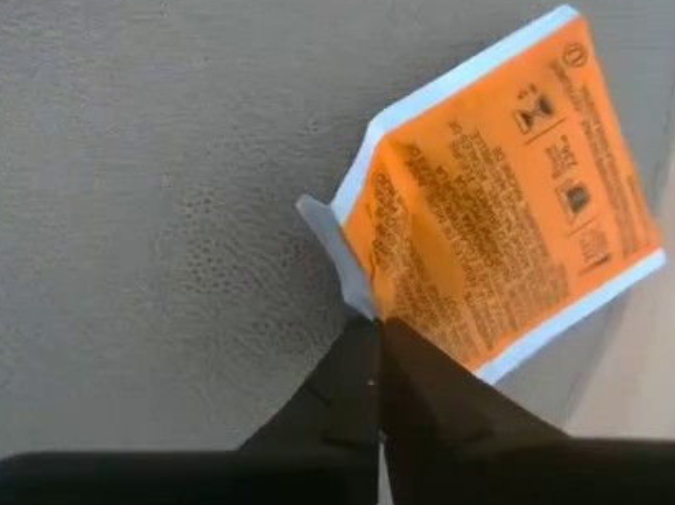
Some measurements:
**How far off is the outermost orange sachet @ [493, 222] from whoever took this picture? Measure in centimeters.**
10.6 cm.

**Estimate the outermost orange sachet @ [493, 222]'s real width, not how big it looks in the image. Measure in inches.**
2.6 in.

